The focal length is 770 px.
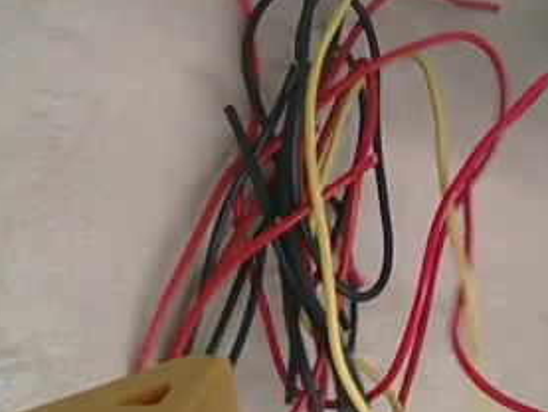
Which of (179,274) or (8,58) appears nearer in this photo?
(8,58)

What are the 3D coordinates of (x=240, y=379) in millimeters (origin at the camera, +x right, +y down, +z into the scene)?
(-10, 57, 273)

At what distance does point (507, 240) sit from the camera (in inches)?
14.29

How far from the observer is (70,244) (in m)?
0.229

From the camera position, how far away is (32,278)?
0.224m

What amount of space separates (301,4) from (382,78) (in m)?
0.049

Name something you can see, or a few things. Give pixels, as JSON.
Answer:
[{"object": "wires", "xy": [307, 244]}]

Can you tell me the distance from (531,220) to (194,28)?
8.28 inches

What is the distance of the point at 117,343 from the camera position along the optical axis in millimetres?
242

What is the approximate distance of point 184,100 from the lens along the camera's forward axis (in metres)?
0.245

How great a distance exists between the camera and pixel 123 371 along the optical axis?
0.245 m

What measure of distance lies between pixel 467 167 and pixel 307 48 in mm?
110

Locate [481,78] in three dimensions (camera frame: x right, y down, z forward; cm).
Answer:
(9.4, -5.7, 33.7)

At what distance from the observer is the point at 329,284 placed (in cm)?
24.0

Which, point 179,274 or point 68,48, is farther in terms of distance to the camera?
point 179,274

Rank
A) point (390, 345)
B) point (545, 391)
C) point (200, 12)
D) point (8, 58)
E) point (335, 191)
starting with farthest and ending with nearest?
point (545, 391) → point (390, 345) → point (335, 191) → point (200, 12) → point (8, 58)

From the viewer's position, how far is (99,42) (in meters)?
0.225

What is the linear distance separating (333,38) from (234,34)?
33mm
